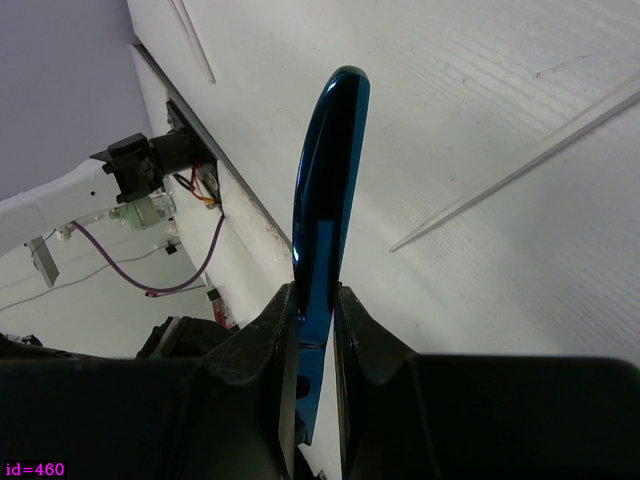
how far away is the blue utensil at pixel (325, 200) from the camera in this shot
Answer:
about 0.115 meters
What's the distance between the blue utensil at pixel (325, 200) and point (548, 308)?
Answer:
about 0.145 meters
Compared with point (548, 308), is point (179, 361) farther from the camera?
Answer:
no
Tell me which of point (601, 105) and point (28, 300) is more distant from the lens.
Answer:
point (28, 300)
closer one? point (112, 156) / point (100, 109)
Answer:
point (112, 156)
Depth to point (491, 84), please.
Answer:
about 0.175 meters
